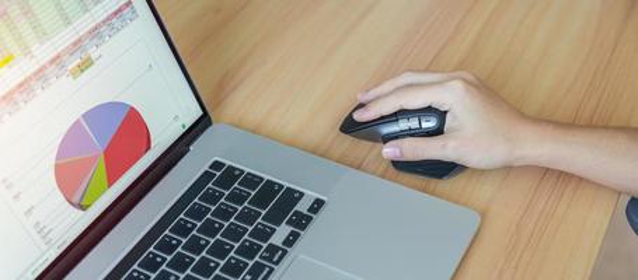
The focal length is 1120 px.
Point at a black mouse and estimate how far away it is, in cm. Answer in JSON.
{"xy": [403, 130], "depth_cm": 99.3}
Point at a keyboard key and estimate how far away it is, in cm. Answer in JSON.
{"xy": [282, 206], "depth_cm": 95.5}
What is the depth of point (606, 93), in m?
1.045
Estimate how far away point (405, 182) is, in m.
0.983
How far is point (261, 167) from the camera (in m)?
0.997
